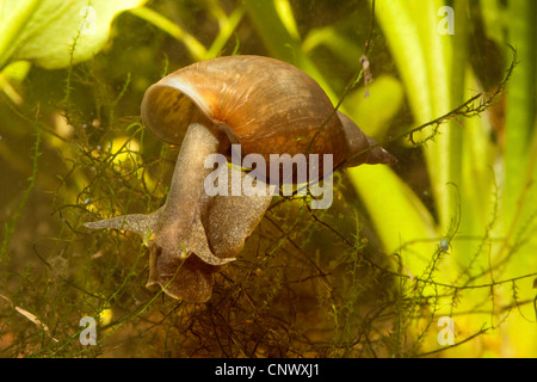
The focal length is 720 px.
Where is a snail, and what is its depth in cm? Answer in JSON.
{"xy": [222, 127], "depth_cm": 13.4}
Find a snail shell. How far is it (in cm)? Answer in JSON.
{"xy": [257, 109], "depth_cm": 13.2}
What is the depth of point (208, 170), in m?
0.13
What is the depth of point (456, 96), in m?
0.16
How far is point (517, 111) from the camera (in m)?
0.15
